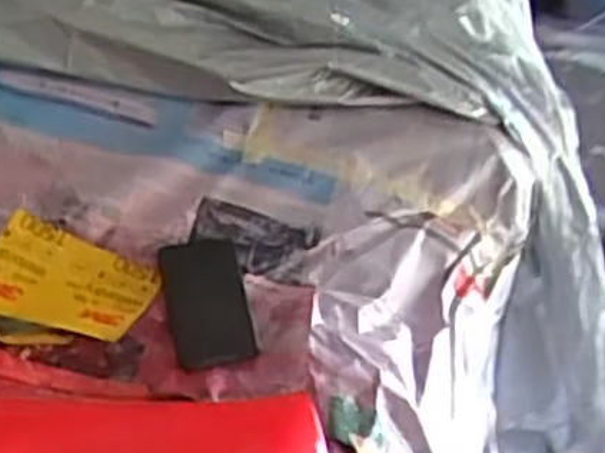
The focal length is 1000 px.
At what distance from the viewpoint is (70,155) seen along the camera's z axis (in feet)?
2.978

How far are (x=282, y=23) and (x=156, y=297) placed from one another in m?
0.336

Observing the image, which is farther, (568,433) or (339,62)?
(568,433)

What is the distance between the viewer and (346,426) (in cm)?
77.9

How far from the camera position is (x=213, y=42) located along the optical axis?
0.998m

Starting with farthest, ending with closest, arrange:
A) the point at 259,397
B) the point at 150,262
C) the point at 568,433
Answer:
the point at 568,433, the point at 150,262, the point at 259,397

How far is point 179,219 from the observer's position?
90.7 cm

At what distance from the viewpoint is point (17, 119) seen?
0.943 m

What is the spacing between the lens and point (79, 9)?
0.979 metres

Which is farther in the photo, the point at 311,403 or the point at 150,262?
the point at 150,262

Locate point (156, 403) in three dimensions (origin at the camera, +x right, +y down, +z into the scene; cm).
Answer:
(-11.0, 13.4, 75.4)

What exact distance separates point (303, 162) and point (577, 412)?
792mm

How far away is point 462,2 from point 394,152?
283 millimetres

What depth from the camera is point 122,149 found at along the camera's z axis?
938mm

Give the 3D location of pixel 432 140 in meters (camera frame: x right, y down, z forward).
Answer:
(0.134, -0.088, 1.019)

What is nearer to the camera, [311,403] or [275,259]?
[311,403]

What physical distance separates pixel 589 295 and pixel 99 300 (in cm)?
69.7

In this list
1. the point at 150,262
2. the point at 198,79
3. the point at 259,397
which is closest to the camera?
the point at 259,397

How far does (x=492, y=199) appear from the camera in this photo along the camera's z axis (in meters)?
1.029

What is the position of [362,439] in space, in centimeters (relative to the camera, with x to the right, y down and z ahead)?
(4.7, 16.8, 78.1)

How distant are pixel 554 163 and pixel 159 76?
0.451 metres

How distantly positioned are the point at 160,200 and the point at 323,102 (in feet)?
0.684

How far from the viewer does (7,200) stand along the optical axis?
2.907 ft
